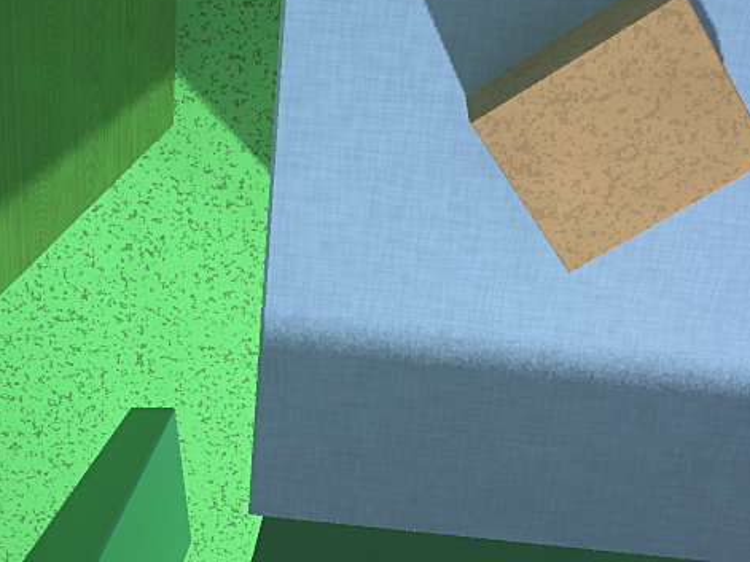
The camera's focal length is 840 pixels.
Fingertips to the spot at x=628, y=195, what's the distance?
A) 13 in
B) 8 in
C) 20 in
B) 8 in
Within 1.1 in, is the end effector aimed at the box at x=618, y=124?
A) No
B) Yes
A) No
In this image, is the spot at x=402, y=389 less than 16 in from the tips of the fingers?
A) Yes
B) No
A) Yes
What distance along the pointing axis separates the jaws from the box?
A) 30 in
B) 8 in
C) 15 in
B) 8 in
